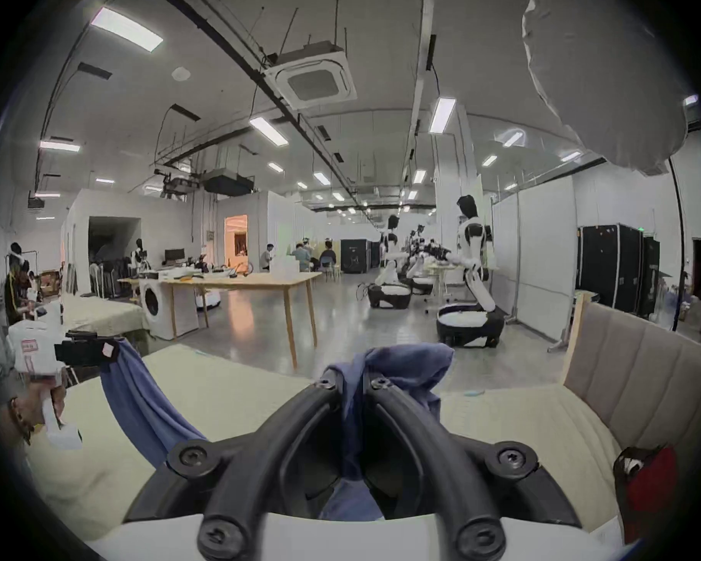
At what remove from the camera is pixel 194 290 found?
7.906ft

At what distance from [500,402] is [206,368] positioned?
1.208 meters

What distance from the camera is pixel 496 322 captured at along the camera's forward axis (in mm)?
1798

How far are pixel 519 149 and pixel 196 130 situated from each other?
1048.4cm

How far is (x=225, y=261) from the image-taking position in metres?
6.858

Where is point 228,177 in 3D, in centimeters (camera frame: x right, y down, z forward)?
(-358.7, -299.4, 526.7)

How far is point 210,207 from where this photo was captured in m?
6.490

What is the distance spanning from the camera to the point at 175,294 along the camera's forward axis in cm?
205.1

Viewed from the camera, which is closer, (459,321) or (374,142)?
(459,321)

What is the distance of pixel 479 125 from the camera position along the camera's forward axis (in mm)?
4777

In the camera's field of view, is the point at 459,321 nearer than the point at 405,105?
Yes

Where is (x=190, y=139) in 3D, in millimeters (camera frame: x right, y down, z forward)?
(-5105, -4437, 4712)

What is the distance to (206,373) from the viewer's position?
0.775 meters

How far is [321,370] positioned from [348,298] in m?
2.694

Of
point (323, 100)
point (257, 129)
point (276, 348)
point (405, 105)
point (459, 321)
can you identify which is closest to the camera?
point (459, 321)

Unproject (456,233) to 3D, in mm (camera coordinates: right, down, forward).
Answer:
(2641, -1159, 4950)

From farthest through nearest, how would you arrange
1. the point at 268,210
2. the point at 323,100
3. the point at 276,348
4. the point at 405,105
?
the point at 268,210, the point at 405,105, the point at 323,100, the point at 276,348

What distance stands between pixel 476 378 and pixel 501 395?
0.984m

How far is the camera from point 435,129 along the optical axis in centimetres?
340.5

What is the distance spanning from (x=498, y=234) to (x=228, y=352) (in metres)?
4.061

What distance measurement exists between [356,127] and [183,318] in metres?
6.954

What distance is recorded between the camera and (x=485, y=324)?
1.800 metres

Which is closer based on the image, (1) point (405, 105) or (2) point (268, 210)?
(1) point (405, 105)
